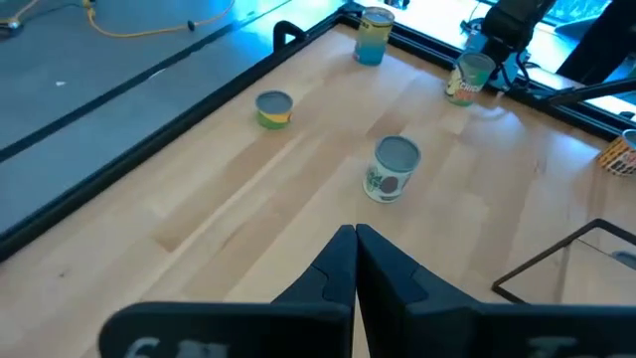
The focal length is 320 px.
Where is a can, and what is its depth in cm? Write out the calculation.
Pixel: (376, 23)
Opposite edges: (358, 31), (387, 40)
Span in the image = √((387 − 358)² + (40 − 31)²) = 30 px
True span ≈ 6.2 cm
Distance from the camera = focal length × true span ÷ span in the image = 320 × 6.2 ÷ 30 = 66.1 cm
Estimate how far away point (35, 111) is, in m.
1.69
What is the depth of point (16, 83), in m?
1.79
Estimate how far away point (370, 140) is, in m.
0.57
